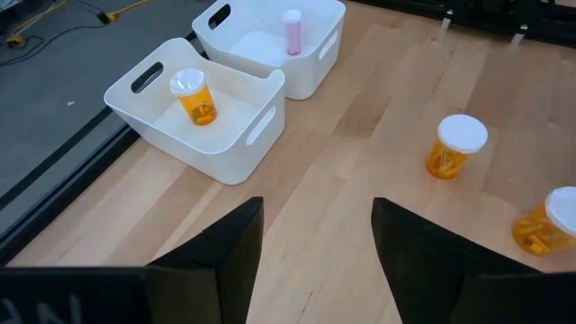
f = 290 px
Q1. How far does the orange bottle @ <193, 94> lie from the point of view of this shot (centimetres)? Answer in a sentence.
A1. From the viewpoint of this photo, the orange bottle @ <193, 94> is 36.1 cm away.

Q2. How far does the pink bottle @ <292, 31> lie from the point of view of this shot (centimetres)? Answer in a sentence.
A2. From the viewpoint of this photo, the pink bottle @ <292, 31> is 44.9 cm away.

Q3. Tell me how wide the orange bottle @ <193, 94> is. I need it in centimetres. Answer in a sentence.
A3. Edge to edge, the orange bottle @ <193, 94> spans 4.0 cm.

Q4. Let me know the length of the orange bottle @ <193, 94>. I need it in centimetres. Answer in a sentence.
A4. At full length, the orange bottle @ <193, 94> measures close to 7.6 cm.

Q5. If I drew a straight line from the pink bottle @ <292, 31> to the orange bottle @ <193, 94>, how long would it be (centimetres)? Answer in a sentence.
A5. Taking depth into account, the pink bottle @ <292, 31> and the orange bottle @ <193, 94> are 19.2 cm apart.

